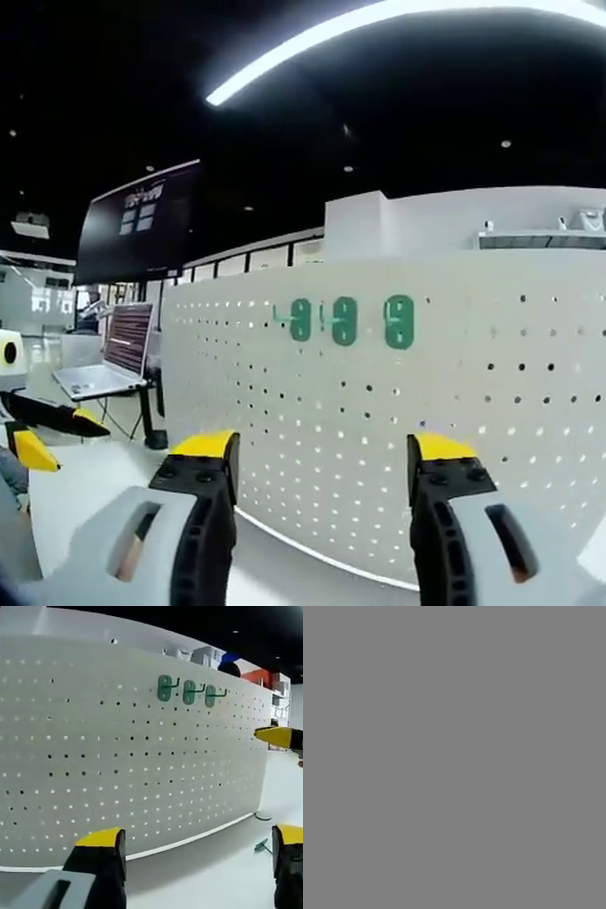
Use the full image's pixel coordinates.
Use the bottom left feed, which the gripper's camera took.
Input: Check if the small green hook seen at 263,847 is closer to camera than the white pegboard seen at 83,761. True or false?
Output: false
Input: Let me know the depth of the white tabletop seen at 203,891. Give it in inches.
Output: ~10.2 inches
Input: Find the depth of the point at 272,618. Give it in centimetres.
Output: ~204.7 centimetres
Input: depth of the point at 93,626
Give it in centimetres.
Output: ~225.6 centimetres
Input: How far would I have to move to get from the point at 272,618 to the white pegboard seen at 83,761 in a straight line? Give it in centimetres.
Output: ~340.6 centimetres
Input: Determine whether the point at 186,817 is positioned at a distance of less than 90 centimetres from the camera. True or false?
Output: true
